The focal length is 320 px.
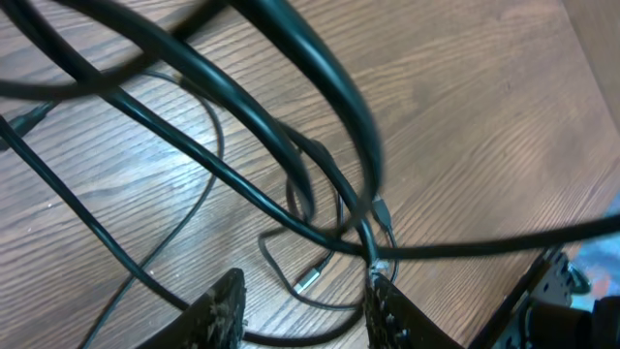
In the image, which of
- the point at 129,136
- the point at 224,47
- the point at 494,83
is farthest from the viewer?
the point at 494,83

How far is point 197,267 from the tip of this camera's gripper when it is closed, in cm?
20.1

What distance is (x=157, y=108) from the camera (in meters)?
0.271

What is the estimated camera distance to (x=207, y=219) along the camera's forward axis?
276 millimetres

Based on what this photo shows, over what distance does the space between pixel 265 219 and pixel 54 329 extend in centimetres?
17.2

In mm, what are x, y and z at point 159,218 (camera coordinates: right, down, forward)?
(-125, 36, 259)

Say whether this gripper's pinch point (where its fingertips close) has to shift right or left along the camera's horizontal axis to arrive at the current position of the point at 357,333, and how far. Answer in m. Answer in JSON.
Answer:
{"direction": "right", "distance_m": 0.050}

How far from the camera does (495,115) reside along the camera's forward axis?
49.4cm

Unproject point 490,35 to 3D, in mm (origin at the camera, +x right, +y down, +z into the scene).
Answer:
(301, -234, 522)

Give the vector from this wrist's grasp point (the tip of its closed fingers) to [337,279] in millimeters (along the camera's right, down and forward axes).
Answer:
(28, 74, 229)

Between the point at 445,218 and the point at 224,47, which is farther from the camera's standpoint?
the point at 445,218

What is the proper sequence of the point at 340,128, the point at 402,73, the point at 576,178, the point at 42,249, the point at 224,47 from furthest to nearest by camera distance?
the point at 576,178
the point at 402,73
the point at 340,128
the point at 224,47
the point at 42,249

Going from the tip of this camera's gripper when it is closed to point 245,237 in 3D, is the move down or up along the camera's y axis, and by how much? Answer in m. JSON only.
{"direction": "down", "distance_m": 0.024}

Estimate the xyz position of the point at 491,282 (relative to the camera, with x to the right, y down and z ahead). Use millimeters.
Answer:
(250, 149, 432)

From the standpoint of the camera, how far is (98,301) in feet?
0.762

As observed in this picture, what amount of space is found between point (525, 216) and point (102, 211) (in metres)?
0.558

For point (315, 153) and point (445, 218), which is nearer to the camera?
point (315, 153)

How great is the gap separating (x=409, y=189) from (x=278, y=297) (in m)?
0.203

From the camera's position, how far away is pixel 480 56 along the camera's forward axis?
1.636ft

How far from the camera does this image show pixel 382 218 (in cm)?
36.1

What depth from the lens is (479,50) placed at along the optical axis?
1.639ft

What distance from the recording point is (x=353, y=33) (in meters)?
0.385

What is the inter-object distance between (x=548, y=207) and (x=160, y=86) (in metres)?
0.601

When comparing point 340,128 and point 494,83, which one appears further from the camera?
point 494,83

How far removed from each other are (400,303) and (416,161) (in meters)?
0.352

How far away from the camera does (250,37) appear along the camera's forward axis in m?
0.321

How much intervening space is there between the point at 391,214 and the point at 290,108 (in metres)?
0.169
